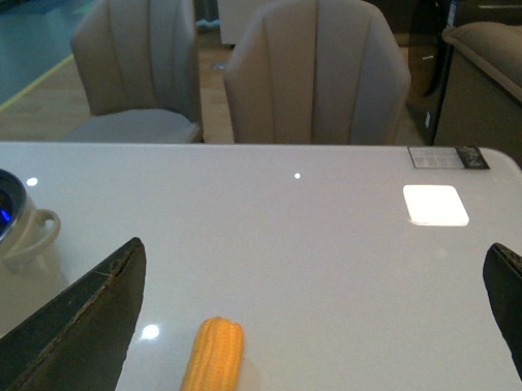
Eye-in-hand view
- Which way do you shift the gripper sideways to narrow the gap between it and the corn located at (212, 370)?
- left
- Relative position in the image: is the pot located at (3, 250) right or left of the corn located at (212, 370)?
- left
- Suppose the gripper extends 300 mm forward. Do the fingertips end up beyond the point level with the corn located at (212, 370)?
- yep
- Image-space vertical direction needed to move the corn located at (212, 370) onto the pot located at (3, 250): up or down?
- up
